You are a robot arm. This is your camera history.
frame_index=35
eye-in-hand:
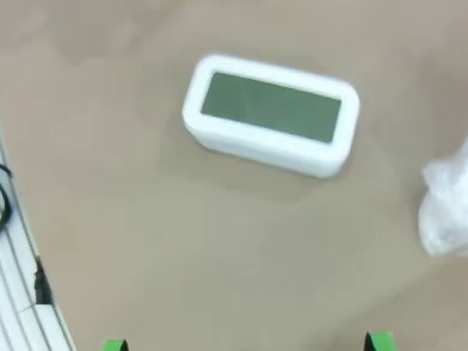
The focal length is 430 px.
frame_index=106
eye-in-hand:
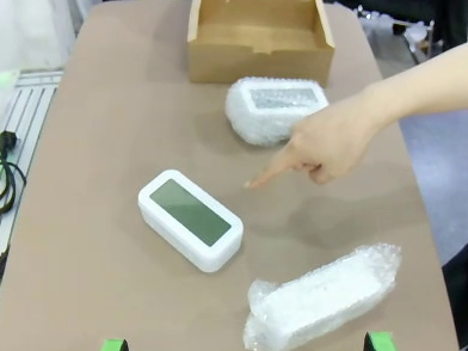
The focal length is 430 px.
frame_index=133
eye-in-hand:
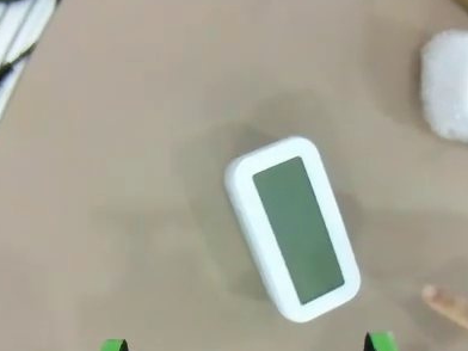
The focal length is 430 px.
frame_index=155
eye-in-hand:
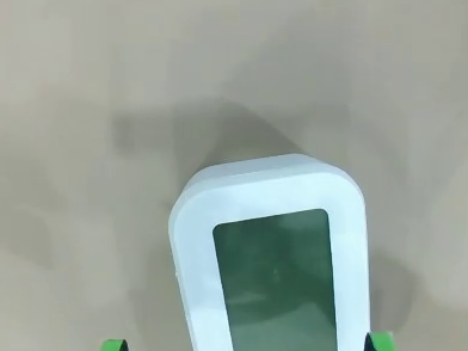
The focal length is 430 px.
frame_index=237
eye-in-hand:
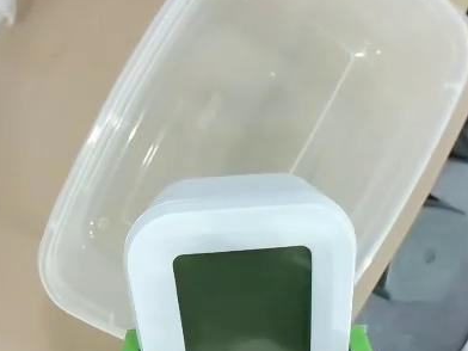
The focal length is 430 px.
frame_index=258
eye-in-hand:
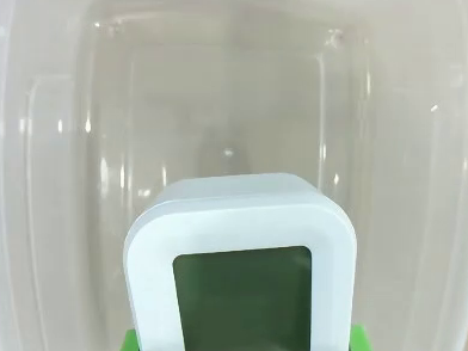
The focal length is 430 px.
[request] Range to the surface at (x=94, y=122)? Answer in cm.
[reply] Approximately 24.4 centimetres.
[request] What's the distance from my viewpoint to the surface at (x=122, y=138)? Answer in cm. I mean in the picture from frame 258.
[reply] Approximately 24.8 centimetres.
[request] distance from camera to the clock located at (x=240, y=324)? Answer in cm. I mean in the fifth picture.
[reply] Approximately 11.5 centimetres.
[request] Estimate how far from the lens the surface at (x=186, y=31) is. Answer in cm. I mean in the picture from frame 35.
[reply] Approximately 42.6 centimetres.
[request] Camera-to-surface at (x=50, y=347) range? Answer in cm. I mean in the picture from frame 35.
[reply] Approximately 49.4 centimetres.
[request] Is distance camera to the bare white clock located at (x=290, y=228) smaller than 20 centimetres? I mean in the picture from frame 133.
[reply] No.
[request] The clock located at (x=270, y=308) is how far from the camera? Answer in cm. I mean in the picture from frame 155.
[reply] Approximately 15.3 centimetres.
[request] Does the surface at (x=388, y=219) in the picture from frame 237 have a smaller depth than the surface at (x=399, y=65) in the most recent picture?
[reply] No.
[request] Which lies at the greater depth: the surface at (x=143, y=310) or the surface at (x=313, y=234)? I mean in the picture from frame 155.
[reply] The surface at (x=143, y=310).
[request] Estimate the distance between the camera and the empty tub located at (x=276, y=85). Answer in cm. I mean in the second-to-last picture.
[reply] Approximately 37.3 centimetres.
